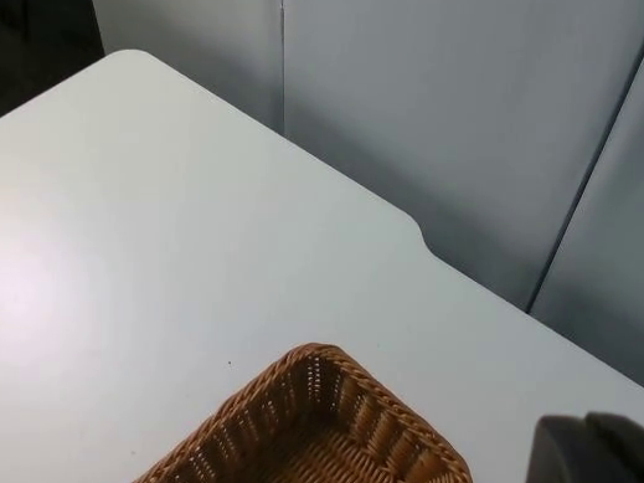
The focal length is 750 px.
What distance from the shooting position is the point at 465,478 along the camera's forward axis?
0.598 metres

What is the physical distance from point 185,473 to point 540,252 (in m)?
0.445

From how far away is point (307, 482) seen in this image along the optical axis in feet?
2.125

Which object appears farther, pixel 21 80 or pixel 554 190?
pixel 21 80

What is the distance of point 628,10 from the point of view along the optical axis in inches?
23.76

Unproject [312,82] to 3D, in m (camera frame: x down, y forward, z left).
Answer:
(-0.193, 0.925, 0.012)

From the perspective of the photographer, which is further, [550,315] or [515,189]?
[550,315]

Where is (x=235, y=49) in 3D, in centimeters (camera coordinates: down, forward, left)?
(-25.2, 99.9, 11.4)

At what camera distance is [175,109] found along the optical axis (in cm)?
95.2

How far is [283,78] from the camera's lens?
96.3 cm

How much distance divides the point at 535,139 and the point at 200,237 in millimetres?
360

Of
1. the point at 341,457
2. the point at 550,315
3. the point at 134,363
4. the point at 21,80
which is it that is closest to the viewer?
the point at 341,457

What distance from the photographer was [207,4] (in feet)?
3.225

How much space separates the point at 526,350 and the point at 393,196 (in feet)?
0.896

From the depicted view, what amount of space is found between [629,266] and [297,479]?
37.9 centimetres

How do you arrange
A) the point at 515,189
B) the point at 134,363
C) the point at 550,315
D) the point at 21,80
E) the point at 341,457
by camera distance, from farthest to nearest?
1. the point at 21,80
2. the point at 550,315
3. the point at 515,189
4. the point at 134,363
5. the point at 341,457

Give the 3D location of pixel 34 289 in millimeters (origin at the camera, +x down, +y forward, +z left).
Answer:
(50, 771, 296)

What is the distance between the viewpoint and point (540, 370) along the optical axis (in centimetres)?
73.7

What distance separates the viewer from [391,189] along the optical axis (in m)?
0.933

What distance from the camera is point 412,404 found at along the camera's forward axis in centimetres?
70.8

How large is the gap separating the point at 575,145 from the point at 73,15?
213.4 centimetres

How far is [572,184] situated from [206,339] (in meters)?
0.384

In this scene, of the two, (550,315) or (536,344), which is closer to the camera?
(536,344)
